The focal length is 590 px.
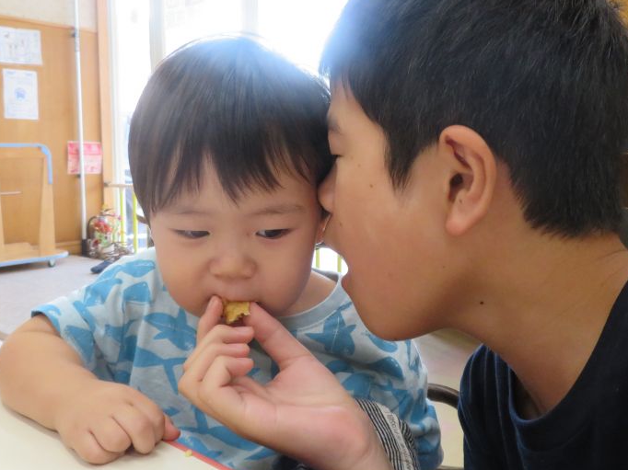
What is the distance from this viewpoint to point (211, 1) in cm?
494

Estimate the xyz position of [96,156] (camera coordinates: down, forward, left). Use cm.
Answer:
(-75, 565, 209)

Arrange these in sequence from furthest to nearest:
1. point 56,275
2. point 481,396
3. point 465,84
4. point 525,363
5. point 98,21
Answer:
1. point 98,21
2. point 56,275
3. point 481,396
4. point 525,363
5. point 465,84

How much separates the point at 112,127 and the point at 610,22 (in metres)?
5.66

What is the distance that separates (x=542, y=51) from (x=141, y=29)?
570cm

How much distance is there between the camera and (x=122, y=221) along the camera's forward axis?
18.4 ft

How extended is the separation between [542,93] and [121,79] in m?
5.69

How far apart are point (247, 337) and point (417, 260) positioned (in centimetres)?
22

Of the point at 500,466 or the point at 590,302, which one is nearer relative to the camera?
the point at 590,302

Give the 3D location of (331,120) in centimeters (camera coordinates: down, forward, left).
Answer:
(-14, 73, -2)

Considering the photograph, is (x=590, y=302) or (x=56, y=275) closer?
(x=590, y=302)

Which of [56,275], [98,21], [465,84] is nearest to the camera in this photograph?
[465,84]

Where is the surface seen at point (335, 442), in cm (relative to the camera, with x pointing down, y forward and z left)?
(23, 68, -2)

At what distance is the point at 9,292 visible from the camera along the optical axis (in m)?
4.06

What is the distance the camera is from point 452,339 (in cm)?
307

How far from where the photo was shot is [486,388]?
0.84 m

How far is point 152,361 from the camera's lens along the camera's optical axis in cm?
91

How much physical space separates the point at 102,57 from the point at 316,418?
5596 mm

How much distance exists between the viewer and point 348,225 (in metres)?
0.72

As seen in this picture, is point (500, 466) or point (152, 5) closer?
point (500, 466)

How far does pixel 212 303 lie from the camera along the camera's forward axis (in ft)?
2.50

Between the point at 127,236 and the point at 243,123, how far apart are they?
524 centimetres

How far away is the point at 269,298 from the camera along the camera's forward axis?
800 mm
